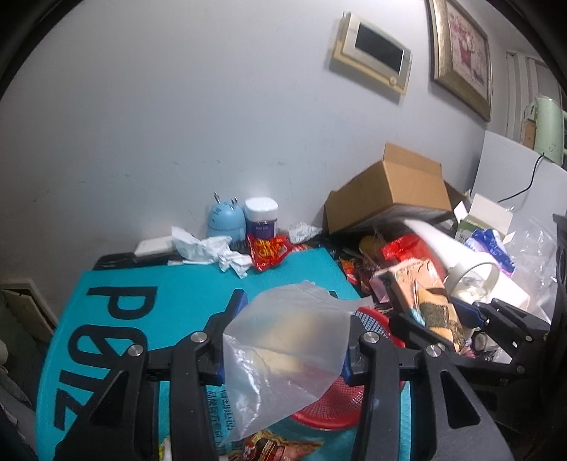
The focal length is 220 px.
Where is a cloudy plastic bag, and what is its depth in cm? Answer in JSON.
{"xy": [284, 346], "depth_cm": 7.8}
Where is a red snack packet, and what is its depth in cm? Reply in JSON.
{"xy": [268, 253], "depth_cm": 42.6}
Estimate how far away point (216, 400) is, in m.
0.206
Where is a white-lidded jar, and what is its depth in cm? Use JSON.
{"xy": [260, 210], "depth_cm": 44.8}
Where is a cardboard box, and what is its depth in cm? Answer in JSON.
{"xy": [404, 184], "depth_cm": 35.4}
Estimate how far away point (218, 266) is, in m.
0.419
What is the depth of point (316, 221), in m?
0.575
